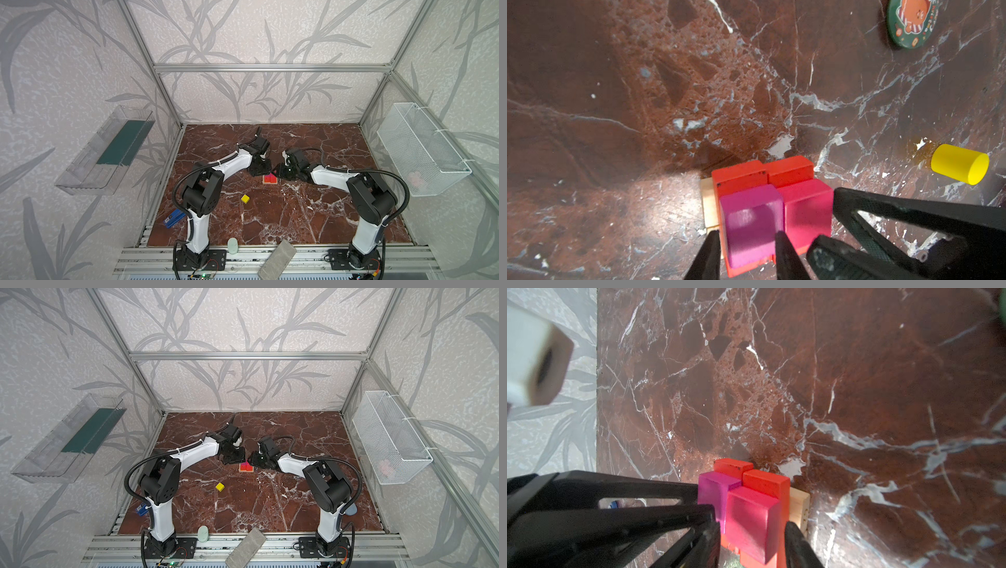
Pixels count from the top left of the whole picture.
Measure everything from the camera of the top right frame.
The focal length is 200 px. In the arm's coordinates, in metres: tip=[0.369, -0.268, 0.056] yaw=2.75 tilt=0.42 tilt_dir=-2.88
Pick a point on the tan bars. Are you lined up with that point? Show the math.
Tan bars: pixel (708, 199)
Spot straight below the gripper: (748, 243)
Gap right in the image ~ -0.014 m
Gap up in the image ~ 0.008 m
Image right, in the arm's axes = (cos(yaw), sin(yaw)) = (cos(2.75), sin(2.75)) = (-0.924, 0.382)
Image up, in the arm's axes = (-sin(yaw), cos(yaw)) = (-0.382, -0.924)
Move = gap right * image right + gap up * image up = -0.014 * (-0.924, 0.382) + 0.008 * (-0.382, -0.924) = (0.010, -0.013) m
Goal = tip + move = (0.369, -0.268) + (0.010, -0.013) = (0.379, -0.281) m
Length of the move = sqrt(0.010**2 + (-0.013)**2) = 0.016 m
Lined up (within 0.02 m)? 0.016 < 0.02, so yes
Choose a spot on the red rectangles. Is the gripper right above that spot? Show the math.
Red rectangles: pixel (790, 169)
Spot straight below the gripper: (748, 243)
Gap right in the image ~ 0.032 m
Gap up in the image ~ 0.025 m
Image right, in the arm's axes = (cos(yaw), sin(yaw)) = (cos(2.75), sin(2.75)) = (-0.924, 0.382)
Image up, in the arm's axes = (-sin(yaw), cos(yaw)) = (-0.382, -0.924)
Move = gap right * image right + gap up * image up = 0.032 * (-0.924, 0.382) + 0.025 * (-0.382, -0.924) = (-0.039, -0.011) m
Goal = tip + move = (0.369, -0.268) + (-0.039, -0.011) = (0.330, -0.279) m
Length of the move = sqrt((-0.039)**2 + (-0.011)**2) = 0.041 m
Lined up (within 0.02 m)? 0.041 >= 0.02, so no
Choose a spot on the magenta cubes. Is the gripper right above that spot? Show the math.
Magenta cubes: pixel (754, 223)
Spot straight below the gripper: (748, 243)
Gap right in the image ~ 0.003 m
Gap up in the image ~ 0.009 m
Image right, in the arm's axes = (cos(yaw), sin(yaw)) = (cos(2.75), sin(2.75)) = (-0.924, 0.382)
Image up, in the arm's axes = (-sin(yaw), cos(yaw)) = (-0.382, -0.924)
Move = gap right * image right + gap up * image up = 0.003 * (-0.924, 0.382) + 0.009 * (-0.382, -0.924) = (-0.006, -0.007) m
Goal = tip + move = (0.369, -0.268) + (-0.006, -0.007) = (0.363, -0.275) m
Length of the move = sqrt((-0.006)**2 + (-0.007)**2) = 0.009 m
Lined up (within 0.02 m)? 0.009 < 0.02, so yes
